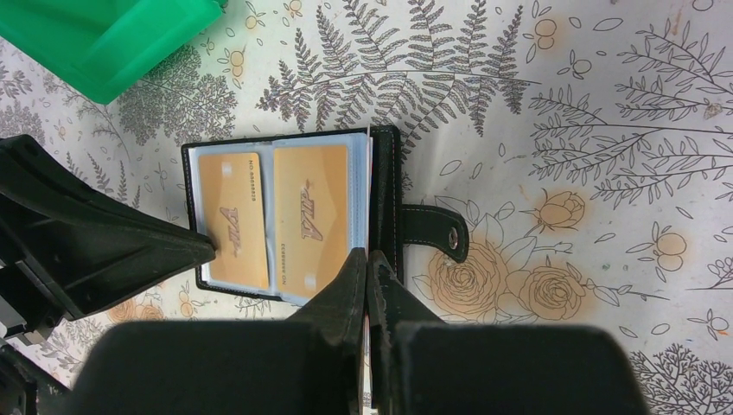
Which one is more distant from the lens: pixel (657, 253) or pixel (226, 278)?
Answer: pixel (226, 278)
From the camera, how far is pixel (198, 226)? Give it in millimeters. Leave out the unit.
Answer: 256
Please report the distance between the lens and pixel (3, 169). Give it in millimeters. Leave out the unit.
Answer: 182
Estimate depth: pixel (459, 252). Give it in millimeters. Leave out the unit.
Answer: 192
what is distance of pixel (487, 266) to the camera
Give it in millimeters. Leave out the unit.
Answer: 189
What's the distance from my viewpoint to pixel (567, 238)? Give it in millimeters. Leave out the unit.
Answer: 173
